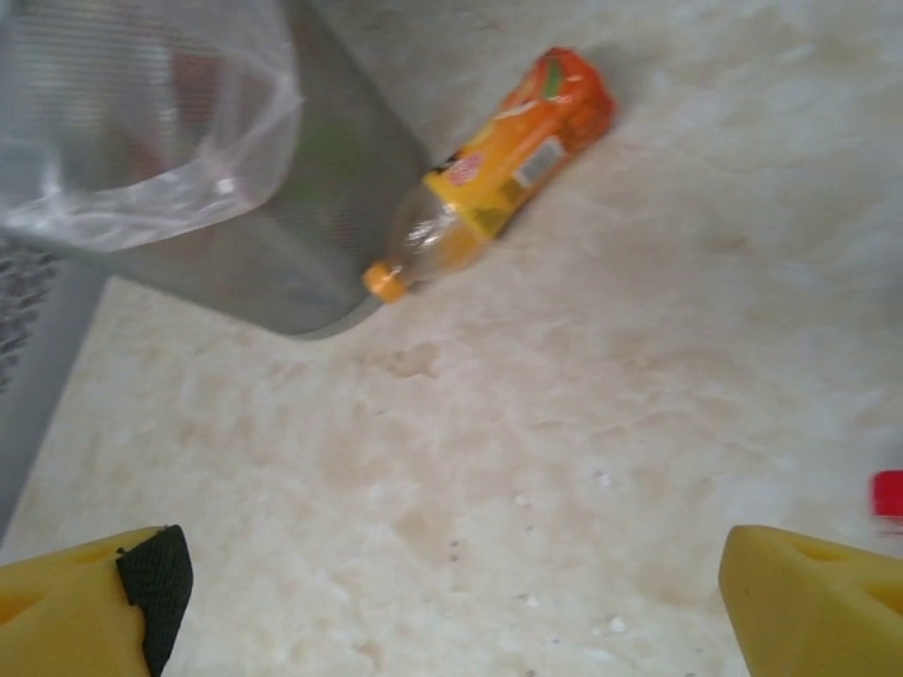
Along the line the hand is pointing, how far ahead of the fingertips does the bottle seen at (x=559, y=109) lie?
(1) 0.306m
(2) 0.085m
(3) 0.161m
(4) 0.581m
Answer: (1) 0.306m
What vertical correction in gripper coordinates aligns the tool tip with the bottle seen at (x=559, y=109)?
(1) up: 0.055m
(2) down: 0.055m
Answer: (1) up: 0.055m
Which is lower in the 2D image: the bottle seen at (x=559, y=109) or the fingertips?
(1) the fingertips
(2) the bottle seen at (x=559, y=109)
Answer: (1) the fingertips
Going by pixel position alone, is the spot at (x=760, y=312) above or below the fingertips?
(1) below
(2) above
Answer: (2) above
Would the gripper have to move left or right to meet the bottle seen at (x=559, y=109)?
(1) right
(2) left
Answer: (1) right
